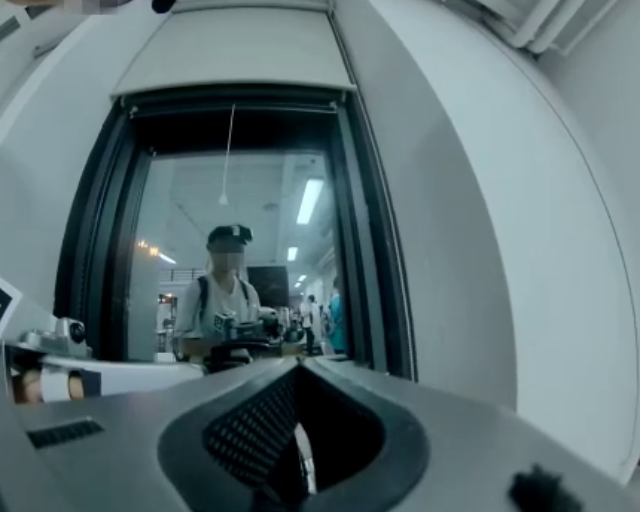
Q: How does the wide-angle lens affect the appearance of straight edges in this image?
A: Many of them appear curved.
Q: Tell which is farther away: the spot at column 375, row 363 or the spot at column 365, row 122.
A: It's the spot at column 365, row 122.
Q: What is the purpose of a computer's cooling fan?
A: A cooling fan moves air through the computer to carry heat away from its components.
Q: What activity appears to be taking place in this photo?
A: Possibly operating or testing a gripper device
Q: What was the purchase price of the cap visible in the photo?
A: The photo cannot show its price.
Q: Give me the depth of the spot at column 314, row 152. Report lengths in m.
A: It's roughly 0.717 m from the lens.
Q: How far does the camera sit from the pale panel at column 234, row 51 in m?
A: The camera is 0.531 m from the pale panel at column 234, row 51.
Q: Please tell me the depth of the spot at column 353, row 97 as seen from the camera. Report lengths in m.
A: About 0.588 m.
